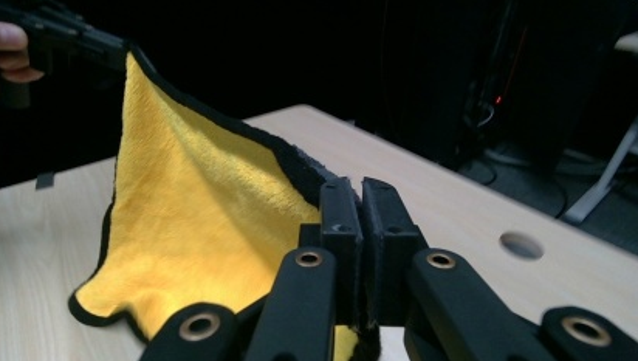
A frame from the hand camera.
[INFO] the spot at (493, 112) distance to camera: 1813 mm
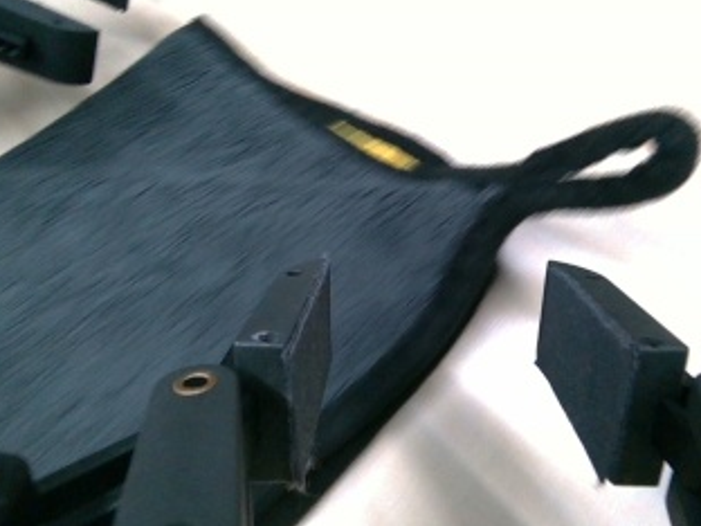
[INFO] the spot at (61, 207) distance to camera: 183 mm
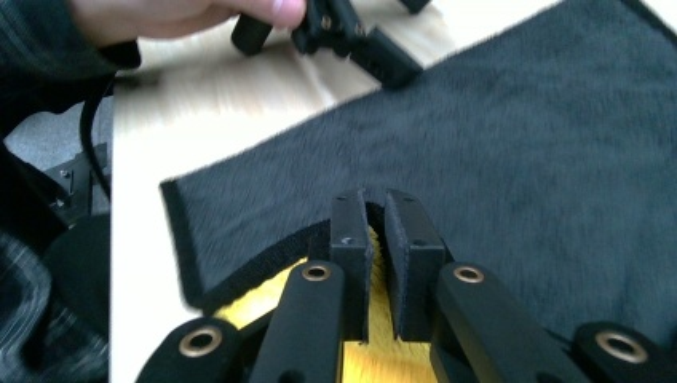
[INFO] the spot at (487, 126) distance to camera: 191 mm
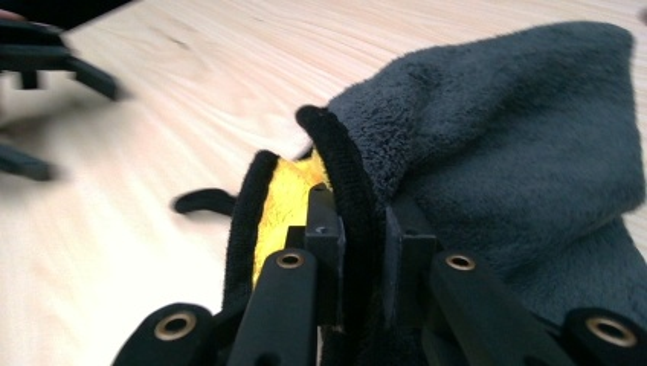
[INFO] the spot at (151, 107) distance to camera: 307 mm
